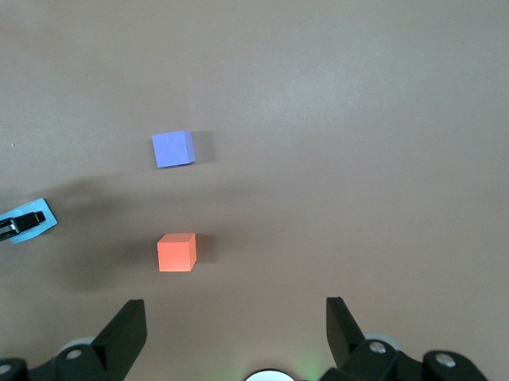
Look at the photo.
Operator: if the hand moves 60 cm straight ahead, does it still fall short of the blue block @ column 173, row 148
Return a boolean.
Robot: false
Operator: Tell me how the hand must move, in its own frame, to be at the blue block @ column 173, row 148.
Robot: It's 5.4 in left, 3.6 in up and 16.4 in forward in the gripper's frame.
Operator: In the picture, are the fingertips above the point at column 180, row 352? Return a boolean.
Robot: True.
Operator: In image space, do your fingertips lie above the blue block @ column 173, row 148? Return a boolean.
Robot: False.
